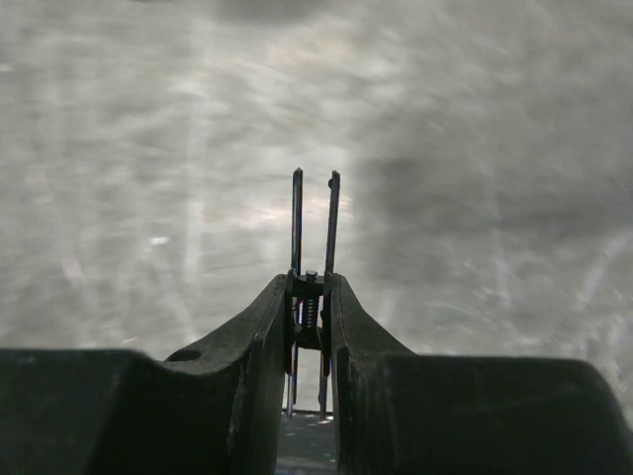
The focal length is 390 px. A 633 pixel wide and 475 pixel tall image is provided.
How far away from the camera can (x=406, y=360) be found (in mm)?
33

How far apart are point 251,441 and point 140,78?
0.688 ft

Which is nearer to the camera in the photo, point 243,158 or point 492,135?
point 492,135

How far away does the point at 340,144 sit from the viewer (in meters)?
0.196

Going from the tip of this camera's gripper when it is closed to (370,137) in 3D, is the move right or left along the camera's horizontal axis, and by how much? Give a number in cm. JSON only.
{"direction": "right", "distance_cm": 2.8}

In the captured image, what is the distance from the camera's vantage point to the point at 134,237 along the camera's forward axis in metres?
0.255

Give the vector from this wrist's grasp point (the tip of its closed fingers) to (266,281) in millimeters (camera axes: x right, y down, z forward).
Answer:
(-30, 10, 90)

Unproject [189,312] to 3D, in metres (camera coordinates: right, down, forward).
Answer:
(-0.092, 0.053, 0.266)

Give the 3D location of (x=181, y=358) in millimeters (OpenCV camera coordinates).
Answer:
(-26, 22, 70)

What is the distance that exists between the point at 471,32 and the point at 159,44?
0.154 m

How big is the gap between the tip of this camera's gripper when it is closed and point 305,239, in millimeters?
74

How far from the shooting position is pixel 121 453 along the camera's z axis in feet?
0.102

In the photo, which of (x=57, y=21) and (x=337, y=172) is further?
(x=57, y=21)

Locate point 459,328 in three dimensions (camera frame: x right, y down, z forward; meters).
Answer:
(0.075, 0.051, 0.216)

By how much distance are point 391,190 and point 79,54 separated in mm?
191

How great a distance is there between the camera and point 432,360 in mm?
33

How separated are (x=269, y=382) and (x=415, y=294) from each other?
0.147 metres

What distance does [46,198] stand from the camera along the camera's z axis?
26.3 cm

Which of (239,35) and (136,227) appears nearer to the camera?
(239,35)

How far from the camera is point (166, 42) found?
201 millimetres

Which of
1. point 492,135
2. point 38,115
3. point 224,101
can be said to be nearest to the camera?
point 492,135

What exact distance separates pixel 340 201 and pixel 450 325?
0.303 feet

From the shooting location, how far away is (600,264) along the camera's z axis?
0.184 metres

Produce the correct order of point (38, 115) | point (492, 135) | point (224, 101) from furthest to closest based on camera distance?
point (38, 115)
point (224, 101)
point (492, 135)

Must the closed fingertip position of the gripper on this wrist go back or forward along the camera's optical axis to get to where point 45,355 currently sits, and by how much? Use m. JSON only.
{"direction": "back", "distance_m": 0.115}

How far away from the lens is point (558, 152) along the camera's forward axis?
6.75 inches

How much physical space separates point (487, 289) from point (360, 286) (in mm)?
68
